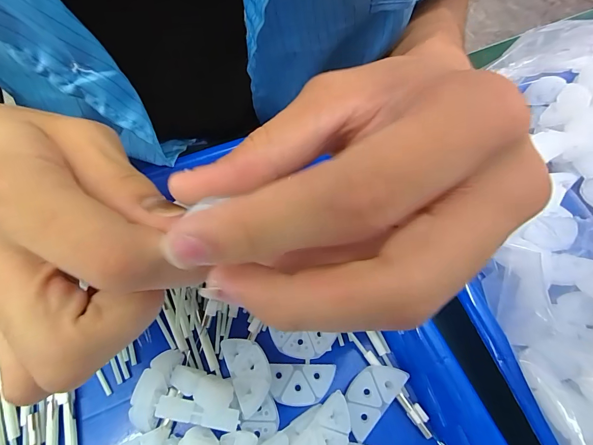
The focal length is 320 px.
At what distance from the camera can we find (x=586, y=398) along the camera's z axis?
0.589 ft

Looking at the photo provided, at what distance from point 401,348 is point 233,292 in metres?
0.126

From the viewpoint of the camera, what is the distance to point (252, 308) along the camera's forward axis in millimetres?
84

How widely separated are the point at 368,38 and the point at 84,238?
19.7 cm

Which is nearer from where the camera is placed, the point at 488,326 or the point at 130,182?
the point at 130,182

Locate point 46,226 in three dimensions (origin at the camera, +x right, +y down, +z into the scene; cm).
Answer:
(-6.9, 0.1, 8.7)

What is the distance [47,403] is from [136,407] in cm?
5.2

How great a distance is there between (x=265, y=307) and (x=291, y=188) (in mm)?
32

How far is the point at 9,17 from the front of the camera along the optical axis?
12.1 cm

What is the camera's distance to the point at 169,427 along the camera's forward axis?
0.159 meters

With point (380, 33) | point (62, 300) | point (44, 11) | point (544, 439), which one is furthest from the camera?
point (380, 33)

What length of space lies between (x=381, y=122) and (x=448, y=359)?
0.122m

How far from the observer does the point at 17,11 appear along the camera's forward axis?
12.0 centimetres

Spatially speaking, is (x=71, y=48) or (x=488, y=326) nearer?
(x=71, y=48)

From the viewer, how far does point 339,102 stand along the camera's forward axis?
106 mm

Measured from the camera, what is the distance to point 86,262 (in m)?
0.084

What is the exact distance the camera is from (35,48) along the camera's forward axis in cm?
13.4

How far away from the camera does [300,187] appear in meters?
0.073

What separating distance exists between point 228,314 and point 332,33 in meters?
0.172

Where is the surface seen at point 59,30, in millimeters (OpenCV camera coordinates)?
(-96, -78, 130)

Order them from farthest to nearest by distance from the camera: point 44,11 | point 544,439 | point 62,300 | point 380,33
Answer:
point 380,33
point 544,439
point 44,11
point 62,300

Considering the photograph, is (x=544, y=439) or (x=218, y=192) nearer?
(x=218, y=192)

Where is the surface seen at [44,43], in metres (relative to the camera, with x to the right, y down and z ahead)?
(-0.104, -0.074, 0.132)
